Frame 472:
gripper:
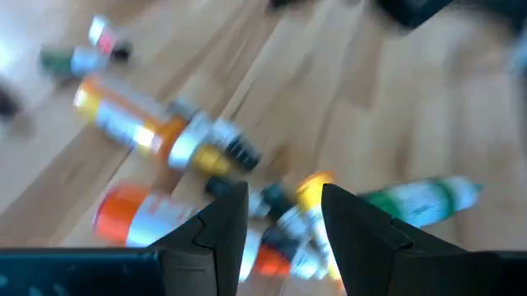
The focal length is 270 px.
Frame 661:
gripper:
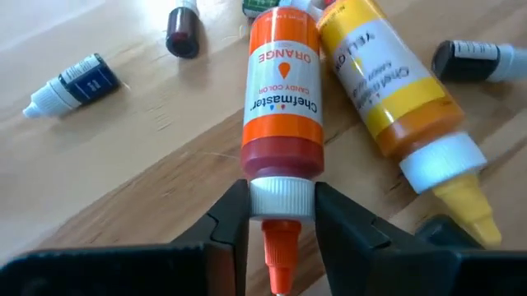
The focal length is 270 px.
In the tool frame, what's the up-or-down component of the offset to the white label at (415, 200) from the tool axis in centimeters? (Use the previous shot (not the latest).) down 4.7 cm
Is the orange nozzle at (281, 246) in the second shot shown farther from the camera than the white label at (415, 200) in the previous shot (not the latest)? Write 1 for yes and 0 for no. 0
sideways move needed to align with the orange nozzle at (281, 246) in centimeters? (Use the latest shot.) left 0.4 cm
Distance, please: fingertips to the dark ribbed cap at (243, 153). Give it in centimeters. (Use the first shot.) 10.2 cm
